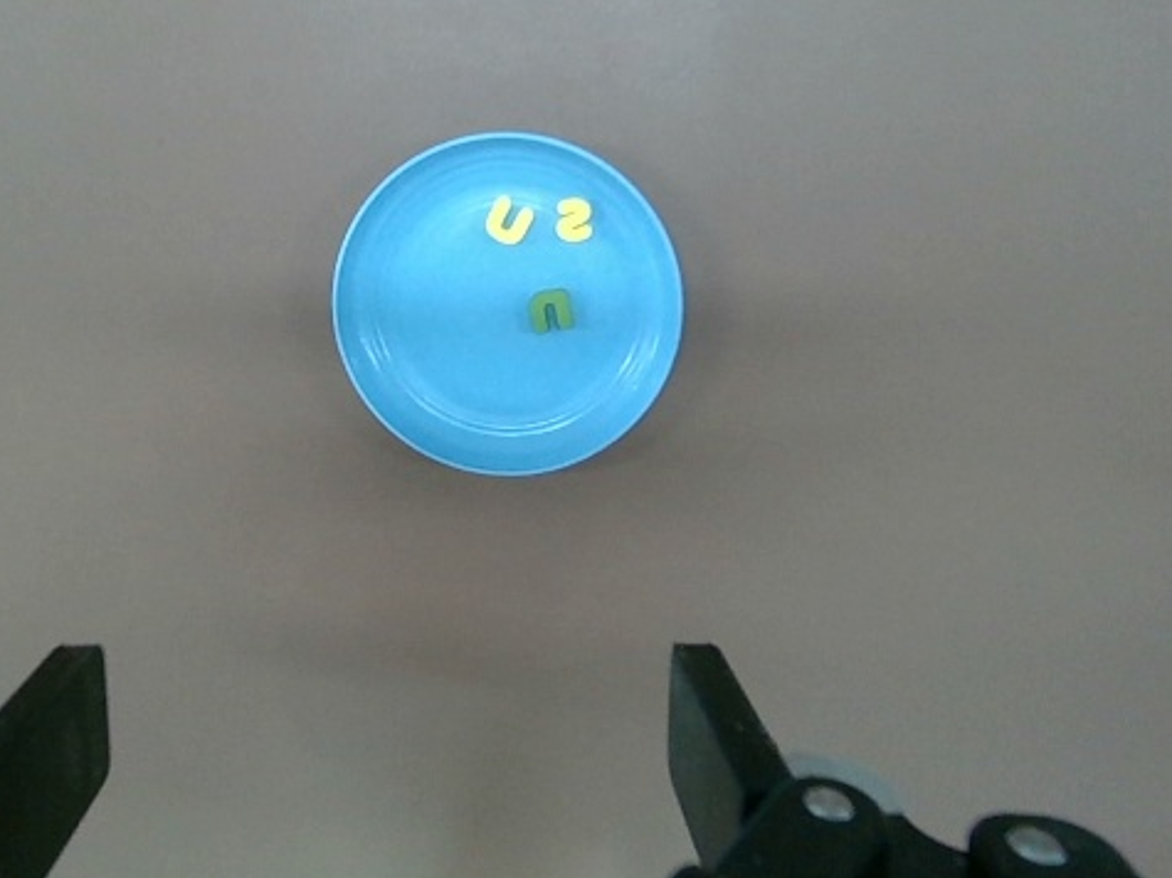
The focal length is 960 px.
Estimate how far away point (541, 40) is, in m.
0.536
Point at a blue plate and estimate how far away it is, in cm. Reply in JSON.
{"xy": [507, 274], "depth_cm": 55.7}
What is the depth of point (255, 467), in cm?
60.2
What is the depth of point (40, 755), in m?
0.126
